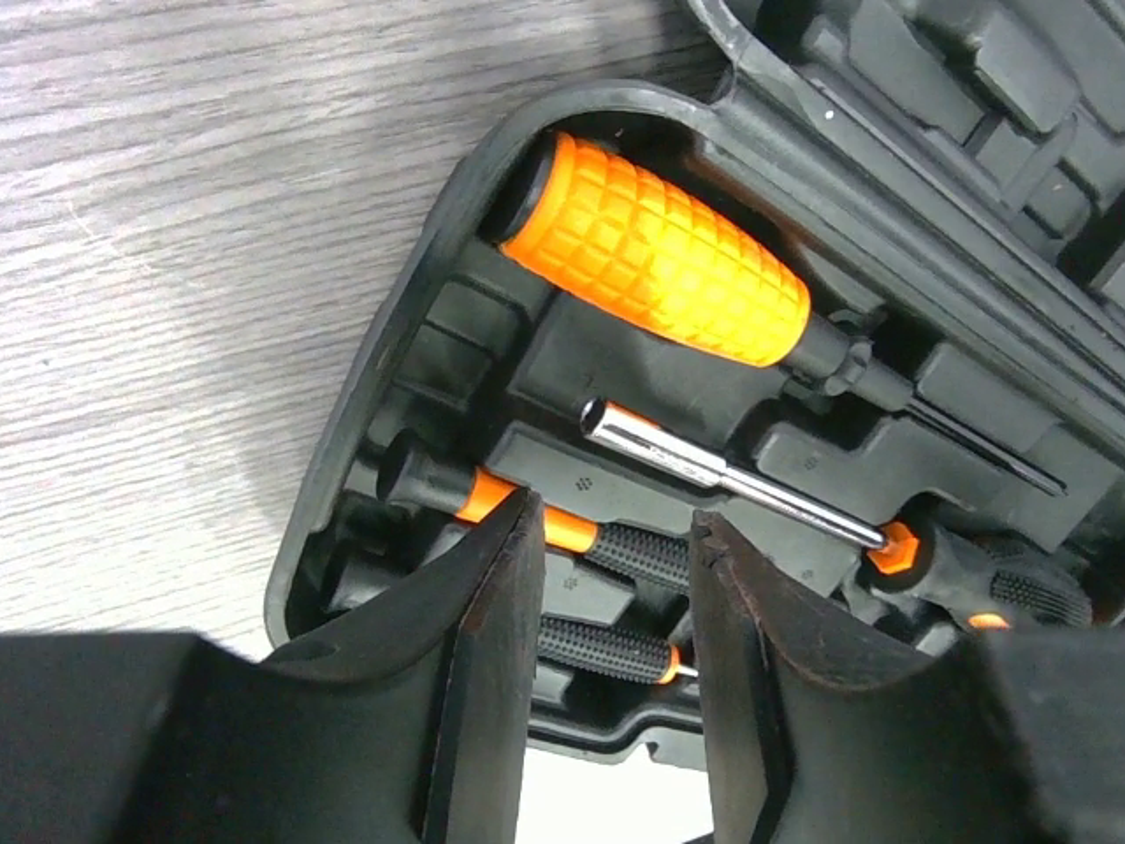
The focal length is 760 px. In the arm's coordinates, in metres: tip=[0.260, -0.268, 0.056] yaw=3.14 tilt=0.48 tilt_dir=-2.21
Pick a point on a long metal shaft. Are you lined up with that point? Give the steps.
Long metal shaft: at (616, 429)
Spot straight below the gripper: (590, 475)
Offset right in the image ≈ 0.005 m
Offset up in the image ≈ 0.012 m
Image right, in the arm's axes = (cos(yaw), sin(yaw)) = (cos(3.14), sin(3.14)) = (-1.000, 0.002)
Image up, in the arm's axes = (-sin(yaw), cos(yaw)) = (-0.002, -1.000)
Move = offset right × image right + offset up × image up = 0.005 × (-1.000, 0.002) + 0.012 × (-0.002, -1.000) = (-0.005, -0.012) m
New position = tip + move = (0.260, -0.268) + (-0.005, -0.012) = (0.255, -0.280) m
Length of the move = √((-0.005)² + (-0.012)²) = 0.013 m
Lined up (within 0.02 m)? 0.013 < 0.02, so yes
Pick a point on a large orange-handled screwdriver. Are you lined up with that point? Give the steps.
Large orange-handled screwdriver: at (595, 224)
Spot straight below the gripper: (590, 475)
Offset right in the image ≈ -0.001 m
Offset up in the image ≈ 0.056 m
Image right, in the arm's axes = (cos(yaw), sin(yaw)) = (cos(3.14), sin(3.14)) = (-1.000, 0.002)
Image up, in the arm's axes = (-sin(yaw), cos(yaw)) = (-0.002, -1.000)
Move = offset right × image right + offset up × image up = -0.001 × (-1.000, 0.002) + 0.056 × (-0.002, -1.000) = (0.001, -0.056) m
New position = tip + move = (0.260, -0.268) + (0.001, -0.056) = (0.261, -0.324) m
Length of the move = √(0.001² + (-0.056)²) = 0.056 m
Lined up (within 0.02 m)? 0.056 ≥ 0.02, so no
